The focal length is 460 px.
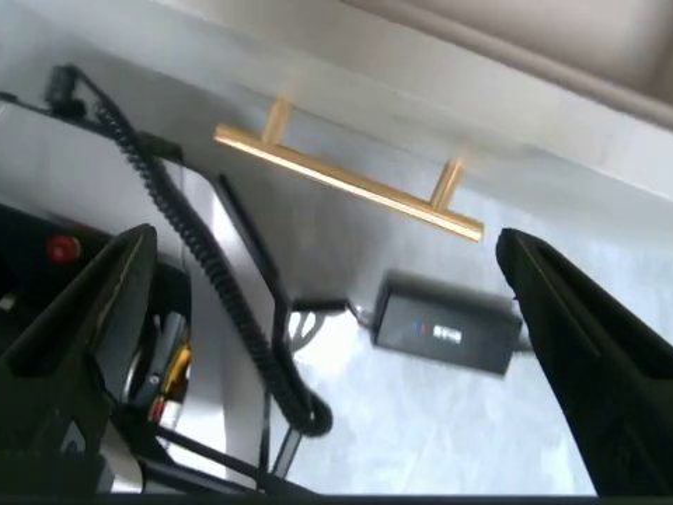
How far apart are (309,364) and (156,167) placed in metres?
0.456

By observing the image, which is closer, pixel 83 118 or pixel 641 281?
pixel 83 118

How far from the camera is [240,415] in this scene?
513 millimetres

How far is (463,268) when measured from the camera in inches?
29.04

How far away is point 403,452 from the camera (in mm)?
825

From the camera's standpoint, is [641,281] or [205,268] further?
[641,281]

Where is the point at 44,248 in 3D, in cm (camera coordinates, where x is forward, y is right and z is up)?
(47.0, -31.6, 0.4)

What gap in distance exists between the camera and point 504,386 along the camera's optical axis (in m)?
0.792

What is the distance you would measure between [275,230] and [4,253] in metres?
0.367

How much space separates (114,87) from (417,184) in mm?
474

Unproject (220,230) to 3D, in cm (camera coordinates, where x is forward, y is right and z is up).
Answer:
(46.3, -12.0, 2.2)

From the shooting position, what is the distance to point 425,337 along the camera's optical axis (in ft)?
2.413

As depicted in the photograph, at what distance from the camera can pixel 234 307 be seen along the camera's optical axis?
466 millimetres

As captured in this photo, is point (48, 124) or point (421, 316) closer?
point (48, 124)

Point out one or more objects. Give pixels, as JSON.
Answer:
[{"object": "brass handle", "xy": [347, 174]}]

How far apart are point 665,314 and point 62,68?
90.2 cm

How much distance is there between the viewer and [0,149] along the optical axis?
44.5cm

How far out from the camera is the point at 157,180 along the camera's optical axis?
0.439m
